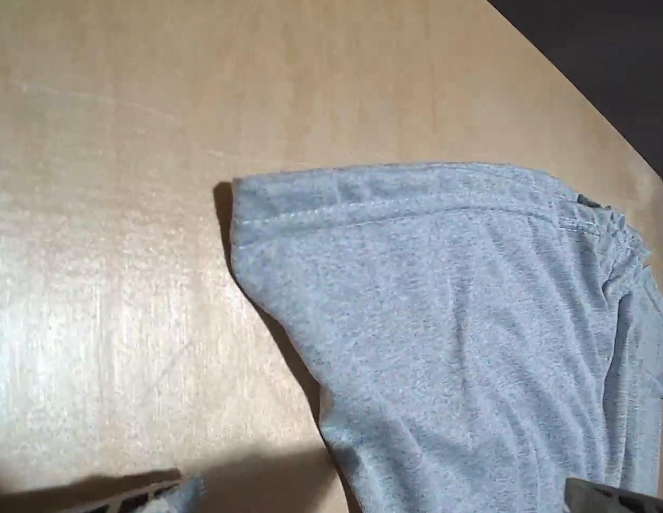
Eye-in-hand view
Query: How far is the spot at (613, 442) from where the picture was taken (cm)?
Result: 31.5 centimeters
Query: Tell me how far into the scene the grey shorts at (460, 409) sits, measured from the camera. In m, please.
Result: 0.203 meters
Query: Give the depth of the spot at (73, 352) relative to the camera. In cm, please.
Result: 11.3 centimeters
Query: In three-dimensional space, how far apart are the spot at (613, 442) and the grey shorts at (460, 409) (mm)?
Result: 188 millimeters
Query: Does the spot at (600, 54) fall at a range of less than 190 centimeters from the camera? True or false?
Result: true
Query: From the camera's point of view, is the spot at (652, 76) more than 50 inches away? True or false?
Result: false
